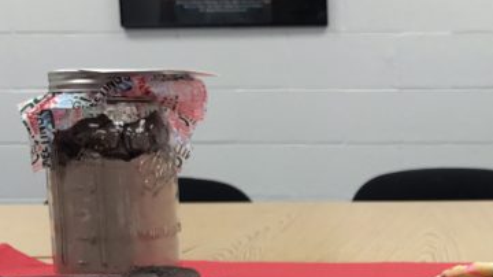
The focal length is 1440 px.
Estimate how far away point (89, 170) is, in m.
0.982
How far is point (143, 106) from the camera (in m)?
0.970
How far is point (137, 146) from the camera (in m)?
0.983
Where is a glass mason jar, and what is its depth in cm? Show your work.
Position in the image: (112, 181)
Edge pixels: (104, 71), (118, 272)
Apparent span = √((118 - 104)² + (272 - 71)²) = 201 px
Physical span ≈ 13.8 cm
Distance = focal length · physical span / apparent span = 1440 · 13.8 / 201 = 98.9 cm
